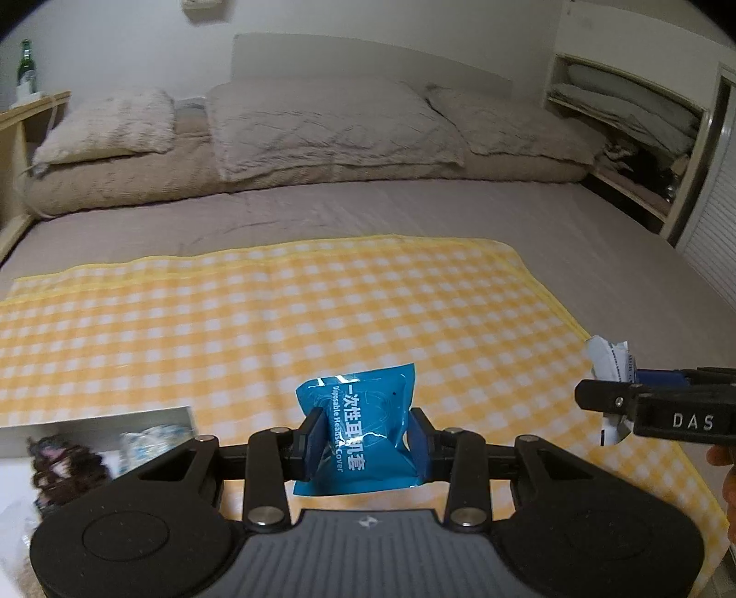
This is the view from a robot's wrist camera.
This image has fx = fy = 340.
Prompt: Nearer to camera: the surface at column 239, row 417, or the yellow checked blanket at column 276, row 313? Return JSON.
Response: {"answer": "surface at column 239, row 417"}

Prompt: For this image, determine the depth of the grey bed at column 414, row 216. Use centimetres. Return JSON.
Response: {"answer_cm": 69.5}

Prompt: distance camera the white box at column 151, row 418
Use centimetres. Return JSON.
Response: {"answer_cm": 24.9}

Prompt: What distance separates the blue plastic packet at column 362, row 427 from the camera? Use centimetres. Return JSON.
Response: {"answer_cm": 15.0}

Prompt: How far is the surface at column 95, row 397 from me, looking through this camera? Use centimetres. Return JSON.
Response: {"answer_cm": 28.6}

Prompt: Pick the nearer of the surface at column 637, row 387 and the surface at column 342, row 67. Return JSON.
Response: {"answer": "surface at column 637, row 387"}

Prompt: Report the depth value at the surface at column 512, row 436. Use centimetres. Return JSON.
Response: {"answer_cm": 33.6}

